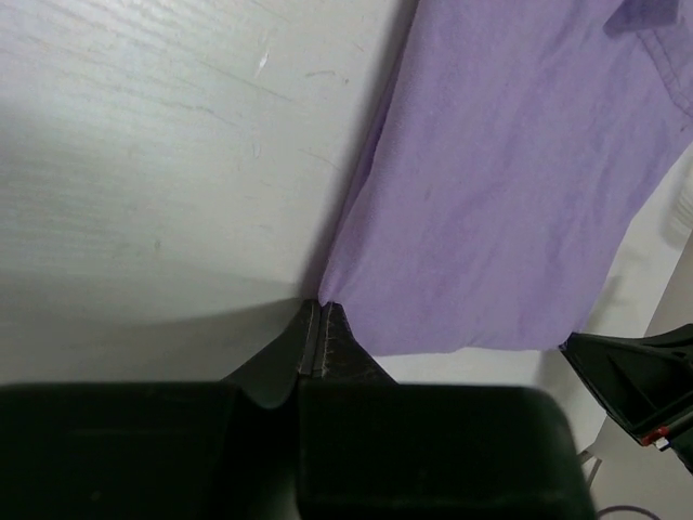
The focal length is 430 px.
* **farther from viewpoint pixel 208,322 vs the lavender cloth seen at 509,195:** the lavender cloth seen at 509,195
* **farther from viewpoint pixel 625,127 vs pixel 501,177:** pixel 625,127
* **farther from viewpoint pixel 48,376 vs pixel 345,274:** pixel 345,274
* **farther from viewpoint pixel 127,255 vs pixel 332,480:** pixel 127,255
* **spatial distance pixel 48,376 to pixel 332,480:** 10.1 centimeters
